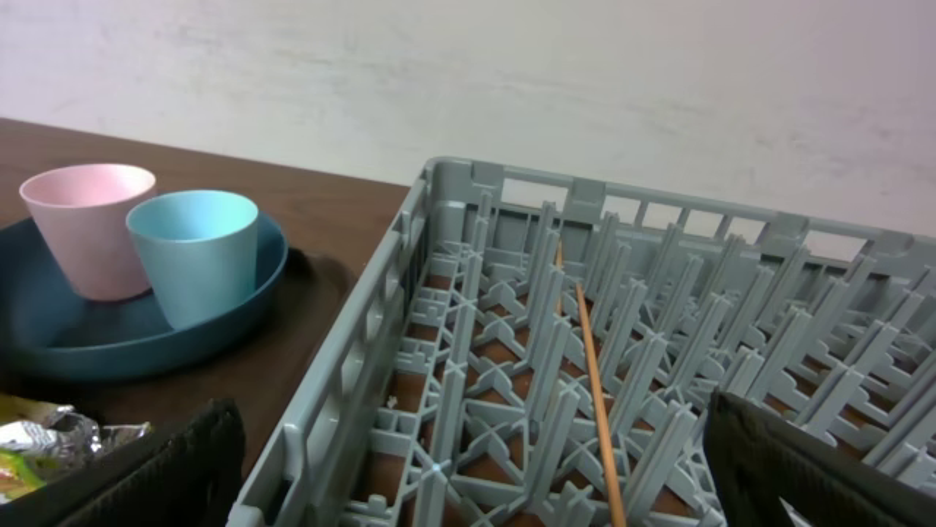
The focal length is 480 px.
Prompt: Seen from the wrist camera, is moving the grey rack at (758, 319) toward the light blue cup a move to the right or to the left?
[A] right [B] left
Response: B

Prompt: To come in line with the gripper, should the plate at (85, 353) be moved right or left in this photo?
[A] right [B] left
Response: A

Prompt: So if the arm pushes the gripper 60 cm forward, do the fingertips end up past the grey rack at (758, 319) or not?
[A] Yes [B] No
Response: A

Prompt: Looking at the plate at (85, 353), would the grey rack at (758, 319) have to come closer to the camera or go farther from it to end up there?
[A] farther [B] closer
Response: B

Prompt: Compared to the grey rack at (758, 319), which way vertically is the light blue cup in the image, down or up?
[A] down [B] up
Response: B

